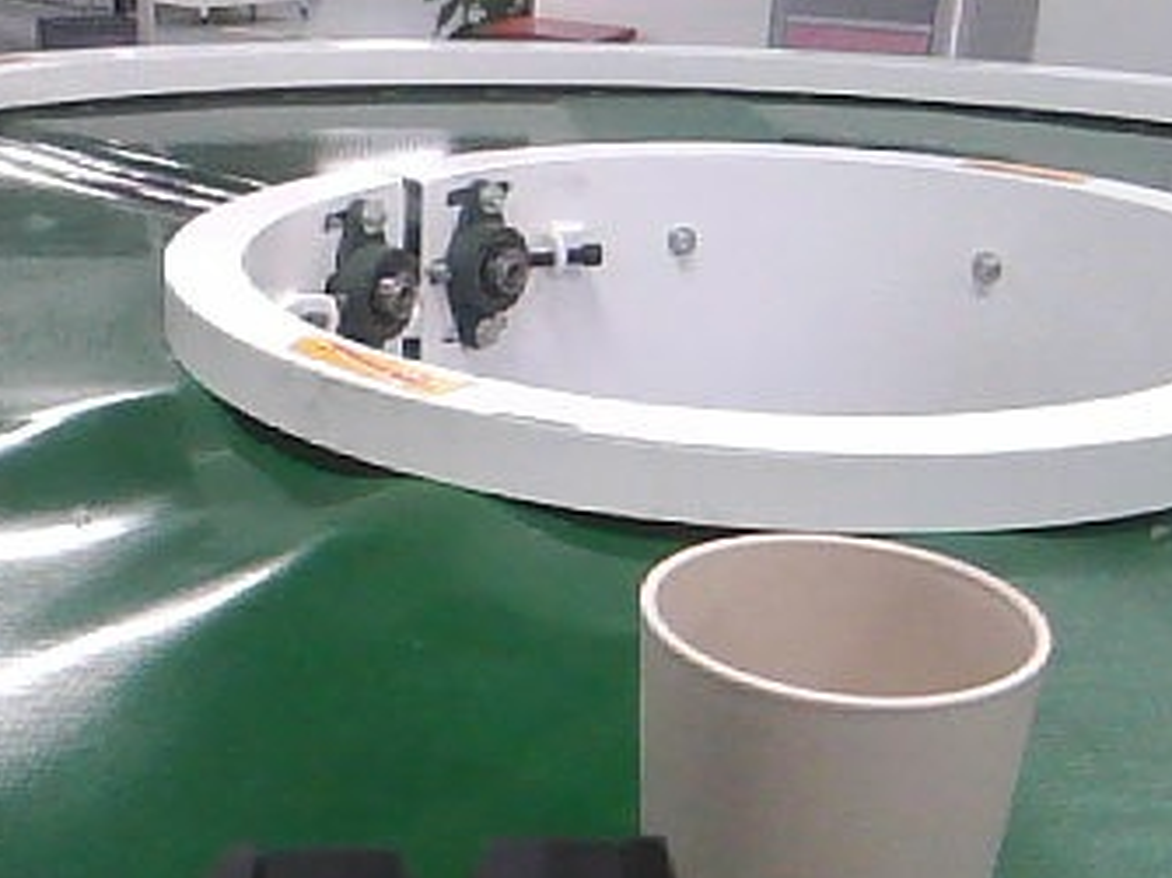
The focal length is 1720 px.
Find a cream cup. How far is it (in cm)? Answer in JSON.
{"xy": [837, 809], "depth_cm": 30.9}
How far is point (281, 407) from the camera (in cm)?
69.0
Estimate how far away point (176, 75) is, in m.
1.50
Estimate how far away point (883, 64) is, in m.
1.60
